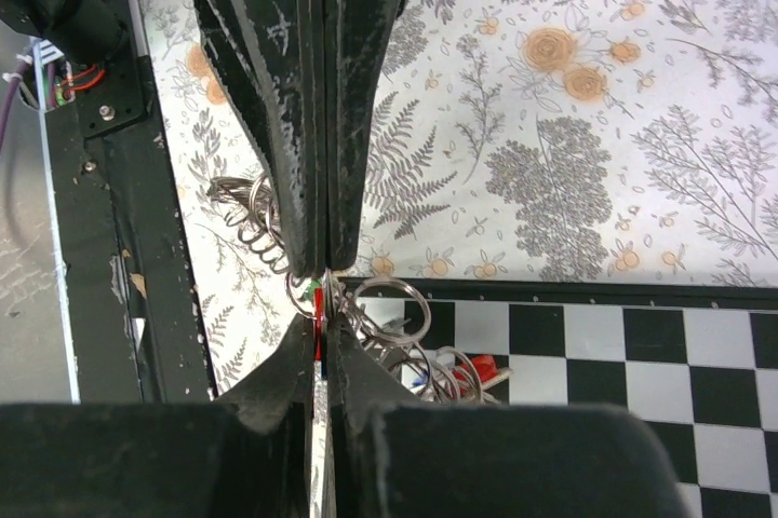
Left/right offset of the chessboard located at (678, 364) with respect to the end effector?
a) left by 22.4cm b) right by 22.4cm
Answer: b) right by 22.4cm
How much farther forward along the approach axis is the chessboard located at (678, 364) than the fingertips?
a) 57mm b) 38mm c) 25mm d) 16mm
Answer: a) 57mm
